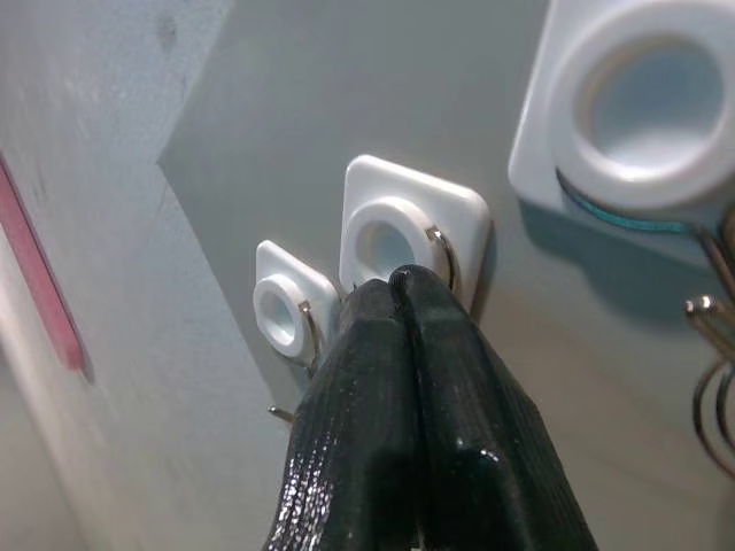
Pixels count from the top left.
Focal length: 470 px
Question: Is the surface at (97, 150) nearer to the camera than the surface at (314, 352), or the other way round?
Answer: The surface at (314, 352), I think.

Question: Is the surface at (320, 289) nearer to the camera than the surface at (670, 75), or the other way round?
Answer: The surface at (670, 75), I think.

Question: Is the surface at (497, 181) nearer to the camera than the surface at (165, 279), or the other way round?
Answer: The surface at (497, 181), I think.

